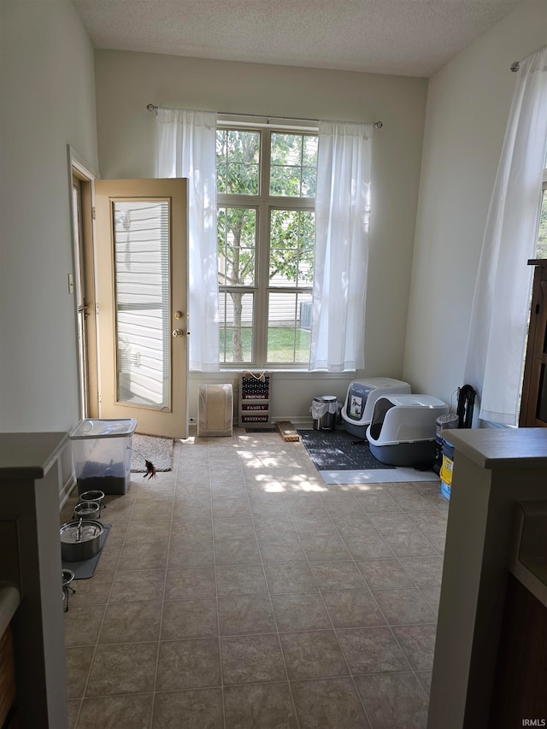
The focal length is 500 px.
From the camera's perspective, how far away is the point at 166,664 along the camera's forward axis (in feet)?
6.00

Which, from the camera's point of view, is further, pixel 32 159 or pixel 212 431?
pixel 212 431

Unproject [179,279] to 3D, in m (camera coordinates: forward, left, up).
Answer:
(3.94, 0.75, 0.68)

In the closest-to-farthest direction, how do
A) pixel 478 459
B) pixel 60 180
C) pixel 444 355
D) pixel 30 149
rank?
pixel 478 459 → pixel 30 149 → pixel 60 180 → pixel 444 355

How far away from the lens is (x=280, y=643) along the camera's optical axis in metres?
1.96

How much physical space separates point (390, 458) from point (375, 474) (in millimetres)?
240

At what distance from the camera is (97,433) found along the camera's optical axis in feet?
10.3

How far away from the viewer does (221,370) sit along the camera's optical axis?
4.58 meters

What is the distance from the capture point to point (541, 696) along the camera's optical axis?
1.04 m

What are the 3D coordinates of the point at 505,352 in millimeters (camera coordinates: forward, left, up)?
(3070, -1434, 74)

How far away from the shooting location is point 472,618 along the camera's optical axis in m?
1.17

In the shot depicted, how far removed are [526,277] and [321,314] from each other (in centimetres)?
186

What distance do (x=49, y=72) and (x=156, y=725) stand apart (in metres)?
3.11

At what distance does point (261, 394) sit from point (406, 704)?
3053 millimetres

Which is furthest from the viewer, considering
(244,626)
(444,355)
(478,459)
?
(444,355)

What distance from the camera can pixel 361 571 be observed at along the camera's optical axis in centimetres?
246

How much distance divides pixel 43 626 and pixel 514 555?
1042 mm

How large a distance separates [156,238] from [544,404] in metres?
3.02

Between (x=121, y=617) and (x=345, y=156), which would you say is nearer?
(x=121, y=617)

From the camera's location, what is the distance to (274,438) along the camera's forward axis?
4.36 meters

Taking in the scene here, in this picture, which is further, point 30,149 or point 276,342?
point 276,342

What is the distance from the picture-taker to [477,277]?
340cm

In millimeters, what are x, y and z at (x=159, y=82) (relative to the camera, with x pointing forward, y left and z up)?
(4066, 934, 2308)
